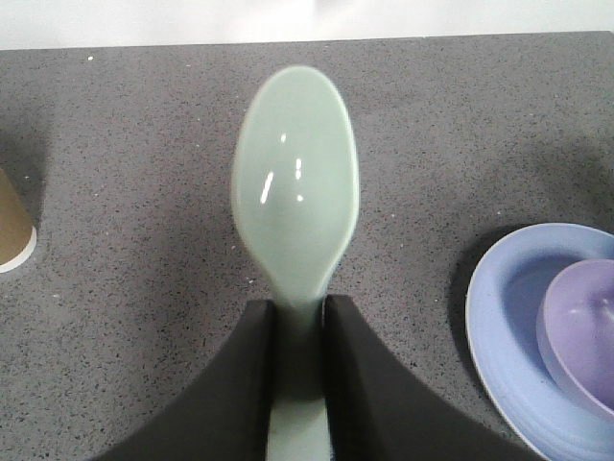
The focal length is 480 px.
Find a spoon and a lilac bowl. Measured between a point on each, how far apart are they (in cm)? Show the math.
Spoon: at (295, 168), depth ≈ 12.2 cm
Lilac bowl: at (577, 311), depth ≈ 42.2 cm
Gap across the image ≈ 26.4 cm
Depth gap = 42.2 − 12.2 = 30.0 cm
Straight-line distance = √(gap across the image² + depth gap²) = √(26.4² + 30.0²) = 40.0 cm
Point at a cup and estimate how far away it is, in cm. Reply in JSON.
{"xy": [17, 232], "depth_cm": 39.9}
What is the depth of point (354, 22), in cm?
58.4
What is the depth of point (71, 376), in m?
0.377
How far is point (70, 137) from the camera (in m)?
0.494
